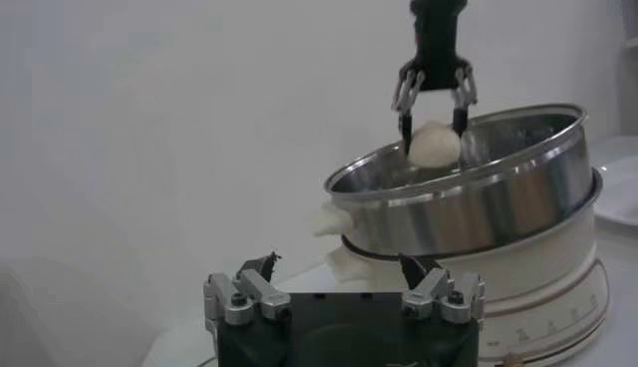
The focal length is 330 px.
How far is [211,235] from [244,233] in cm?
6.6

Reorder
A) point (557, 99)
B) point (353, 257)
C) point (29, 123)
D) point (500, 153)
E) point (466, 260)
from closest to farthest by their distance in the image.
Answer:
point (466, 260) → point (353, 257) → point (500, 153) → point (29, 123) → point (557, 99)

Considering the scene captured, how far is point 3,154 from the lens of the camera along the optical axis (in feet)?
1.850

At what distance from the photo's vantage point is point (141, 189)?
0.621m

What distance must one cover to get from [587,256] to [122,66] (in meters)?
0.724

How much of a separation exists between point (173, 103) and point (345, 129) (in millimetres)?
332

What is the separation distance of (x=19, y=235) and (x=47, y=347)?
0.234m

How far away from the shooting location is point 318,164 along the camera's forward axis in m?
0.680

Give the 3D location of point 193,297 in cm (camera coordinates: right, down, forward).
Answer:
(-26.6, 23.7, 68.6)

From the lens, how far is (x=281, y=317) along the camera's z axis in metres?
0.157

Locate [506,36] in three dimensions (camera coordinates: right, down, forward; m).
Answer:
(0.405, -0.322, 0.706)

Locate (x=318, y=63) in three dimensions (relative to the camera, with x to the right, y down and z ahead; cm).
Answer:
(-0.4, -23.7, 64.1)

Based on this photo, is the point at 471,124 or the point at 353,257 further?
the point at 471,124

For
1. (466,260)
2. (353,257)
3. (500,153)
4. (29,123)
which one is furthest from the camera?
(29,123)

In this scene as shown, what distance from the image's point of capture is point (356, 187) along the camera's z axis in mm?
468

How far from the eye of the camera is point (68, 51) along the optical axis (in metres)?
0.555

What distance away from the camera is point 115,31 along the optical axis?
56.3 cm

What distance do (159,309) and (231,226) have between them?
0.755 ft

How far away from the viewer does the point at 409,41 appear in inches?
26.29

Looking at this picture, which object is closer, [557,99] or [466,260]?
[466,260]

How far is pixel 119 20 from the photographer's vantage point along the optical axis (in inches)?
22.10

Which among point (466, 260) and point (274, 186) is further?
point (274, 186)

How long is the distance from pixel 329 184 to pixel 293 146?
0.258 metres
